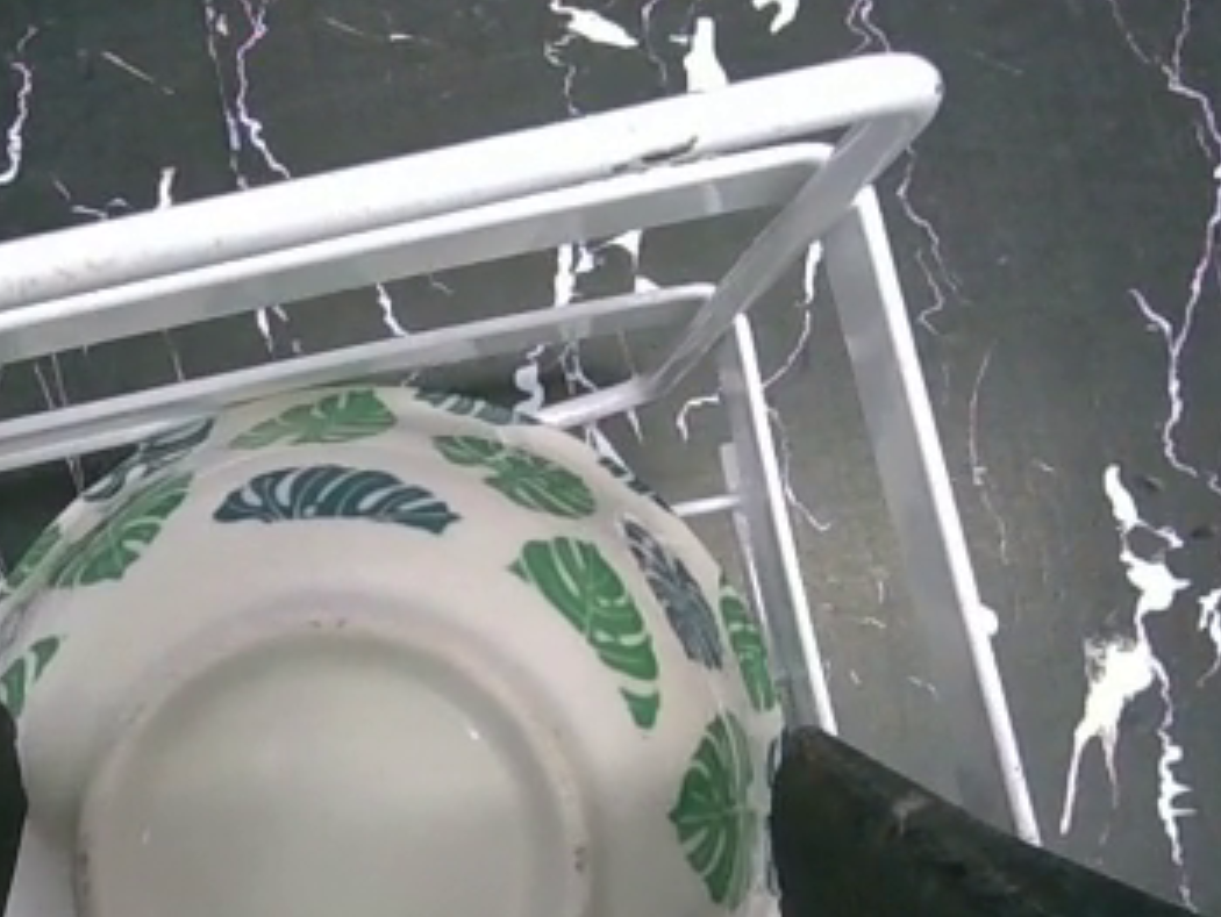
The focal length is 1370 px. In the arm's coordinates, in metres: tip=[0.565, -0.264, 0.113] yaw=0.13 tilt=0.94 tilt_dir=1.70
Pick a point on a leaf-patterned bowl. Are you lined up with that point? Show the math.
Leaf-patterned bowl: pixel (388, 915)
Spot straight below the gripper: (391, 751)
Offset right in the picture ≈ 0.000 m
Offset up in the picture ≈ -0.016 m
Picture right, in the arm's axes = (cos(yaw), sin(yaw)) = (cos(0.13), sin(0.13)) = (0.992, 0.130)
Picture up, in the arm's axes = (-sin(yaw), cos(yaw)) = (-0.130, 0.992)
Move = offset right × picture right + offset up × picture up = 0.000 × (0.992, 0.130) + (-0.016) × (-0.130, 0.992) = (0.002, -0.016) m
Target = tip + move = (0.565, -0.264) + (0.002, -0.016) = (0.567, -0.280) m
Distance to move = √(0.002² + (-0.016)²) = 0.016 m
Lined up (within 0.02 m)? 0.016 < 0.02, so yes
